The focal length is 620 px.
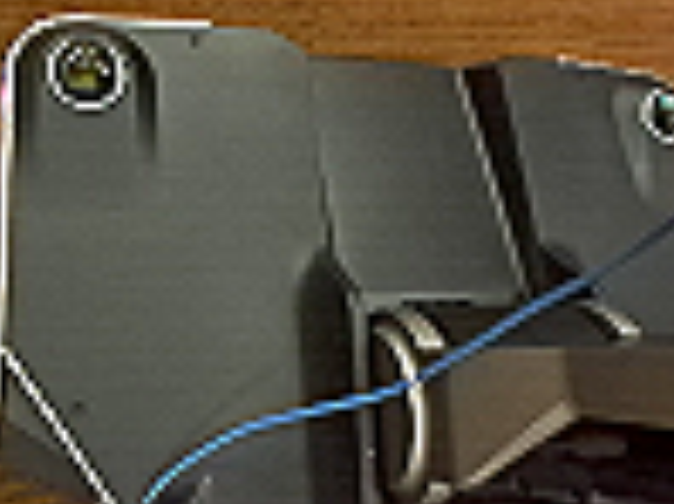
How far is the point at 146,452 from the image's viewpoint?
37.7 centimetres

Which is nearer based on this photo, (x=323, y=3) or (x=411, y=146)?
(x=411, y=146)

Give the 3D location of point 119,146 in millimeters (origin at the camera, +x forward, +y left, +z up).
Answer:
(425, 153, 74)

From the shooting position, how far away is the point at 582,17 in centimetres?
97.5

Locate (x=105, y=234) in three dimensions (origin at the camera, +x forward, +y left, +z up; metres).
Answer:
(0.408, 0.156, 0.012)

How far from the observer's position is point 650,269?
59.6cm

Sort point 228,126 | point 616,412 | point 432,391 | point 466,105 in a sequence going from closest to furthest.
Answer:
1. point 616,412
2. point 432,391
3. point 228,126
4. point 466,105

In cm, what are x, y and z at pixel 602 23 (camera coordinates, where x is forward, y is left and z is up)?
(98.9, -41.3, 35.7)

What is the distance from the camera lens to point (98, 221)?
1.342ft

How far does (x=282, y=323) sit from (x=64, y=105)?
0.699 feet

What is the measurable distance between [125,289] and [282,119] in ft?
0.574

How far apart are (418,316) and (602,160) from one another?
0.319 metres

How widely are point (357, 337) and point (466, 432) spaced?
0.301ft

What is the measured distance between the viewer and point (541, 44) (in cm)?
96.8

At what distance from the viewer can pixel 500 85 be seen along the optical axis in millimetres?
582

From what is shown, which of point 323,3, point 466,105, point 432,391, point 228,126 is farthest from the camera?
point 323,3

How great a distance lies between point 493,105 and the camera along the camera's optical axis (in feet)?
1.919

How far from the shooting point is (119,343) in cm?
39.2

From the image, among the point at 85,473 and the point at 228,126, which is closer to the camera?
the point at 85,473

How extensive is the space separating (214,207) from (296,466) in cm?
18.5

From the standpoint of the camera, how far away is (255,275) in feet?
1.419

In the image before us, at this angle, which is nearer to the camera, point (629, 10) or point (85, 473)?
point (85, 473)

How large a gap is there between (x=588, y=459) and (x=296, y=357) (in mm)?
190
